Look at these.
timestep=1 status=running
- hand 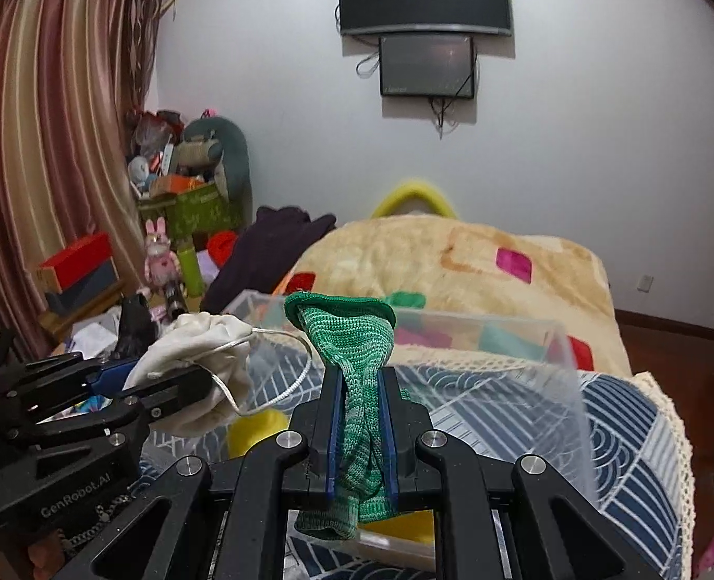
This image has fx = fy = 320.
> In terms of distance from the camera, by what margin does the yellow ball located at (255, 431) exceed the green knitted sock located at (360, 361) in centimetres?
6.0 centimetres
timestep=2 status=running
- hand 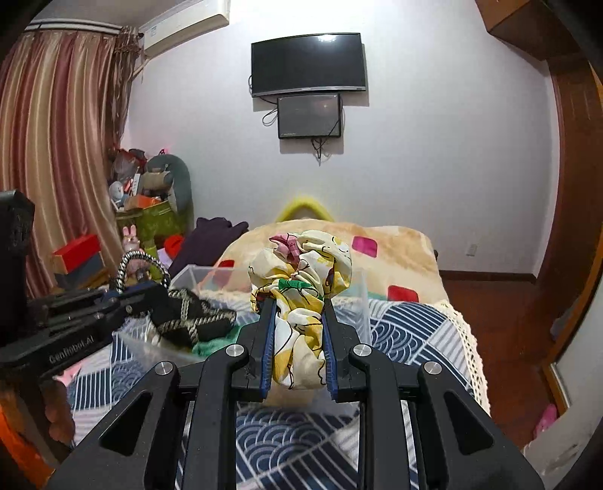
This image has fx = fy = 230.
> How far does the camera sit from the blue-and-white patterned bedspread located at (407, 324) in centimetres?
24.4 centimetres
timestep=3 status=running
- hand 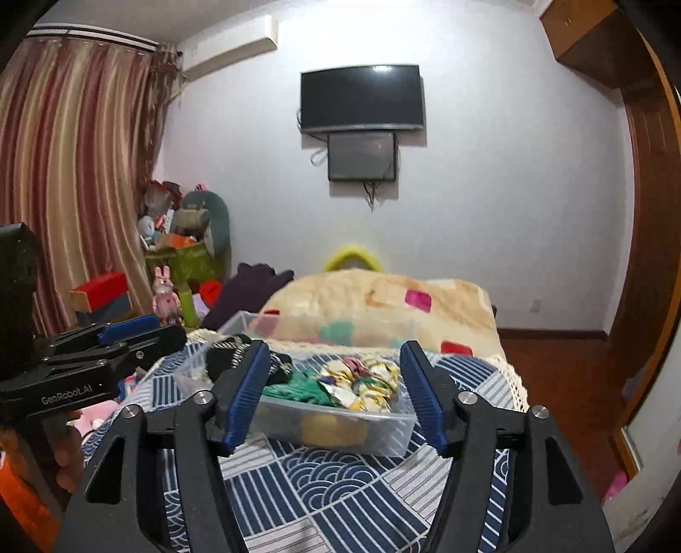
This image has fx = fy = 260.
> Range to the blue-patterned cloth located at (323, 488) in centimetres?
18.2 centimetres
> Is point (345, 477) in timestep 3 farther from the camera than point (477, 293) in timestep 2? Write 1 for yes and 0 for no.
0
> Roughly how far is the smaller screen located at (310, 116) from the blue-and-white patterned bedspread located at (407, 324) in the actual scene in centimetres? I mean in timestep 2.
133.3 centimetres
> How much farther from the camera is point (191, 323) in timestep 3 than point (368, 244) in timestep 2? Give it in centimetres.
27.8 centimetres
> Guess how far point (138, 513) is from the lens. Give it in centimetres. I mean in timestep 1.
4.4 centimetres
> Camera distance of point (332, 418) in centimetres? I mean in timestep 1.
8.5 centimetres
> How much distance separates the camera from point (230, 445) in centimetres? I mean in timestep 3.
6.2 centimetres
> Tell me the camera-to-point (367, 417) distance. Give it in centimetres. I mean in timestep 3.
18.9 centimetres
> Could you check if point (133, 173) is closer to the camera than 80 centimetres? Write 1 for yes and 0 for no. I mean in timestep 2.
0
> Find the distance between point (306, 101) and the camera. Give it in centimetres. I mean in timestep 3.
131.1 centimetres
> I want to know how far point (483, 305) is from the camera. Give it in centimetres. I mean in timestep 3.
74.0 centimetres
